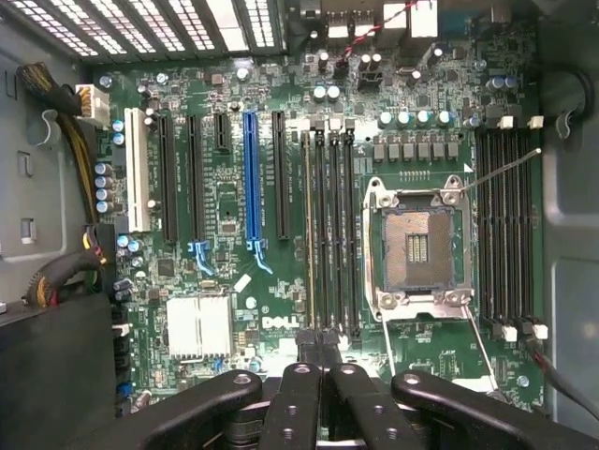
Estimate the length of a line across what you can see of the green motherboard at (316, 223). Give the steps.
Real size ~ 30.6 cm
Endpoints: (117, 231), (540, 215)
Size in the image = sqrt((540 - 117)**2 + (231 - 215)**2) = 423 px
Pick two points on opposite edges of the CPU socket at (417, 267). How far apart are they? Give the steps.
Real size ~ 8.7 cm
Endpoints: (415, 190), (419, 314)
Size in the image = sqrt((419 - 415)**2 + (314 - 190)**2) = 124 px
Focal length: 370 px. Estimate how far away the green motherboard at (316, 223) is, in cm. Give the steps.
Distance from the camera = focal length * real size / size in the image = 370 * 30.6 / 423 = 26.8 cm
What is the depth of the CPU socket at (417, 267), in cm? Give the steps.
Distance from the camera = focal length * real size / size in the image = 370 * 8.7 / 124 = 26.0 cm
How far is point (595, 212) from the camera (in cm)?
22.2
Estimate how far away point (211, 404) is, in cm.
8.8
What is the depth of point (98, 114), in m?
0.253
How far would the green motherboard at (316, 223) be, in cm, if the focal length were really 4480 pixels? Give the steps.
Distance from the camera = focal length * real size / size in the image = 4480 * 30.6 / 423 = 324.1 cm
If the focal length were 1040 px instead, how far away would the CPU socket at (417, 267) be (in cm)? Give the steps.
Distance from the camera = focal length * real size / size in the image = 1040 * 8.7 / 124 = 73.0 cm
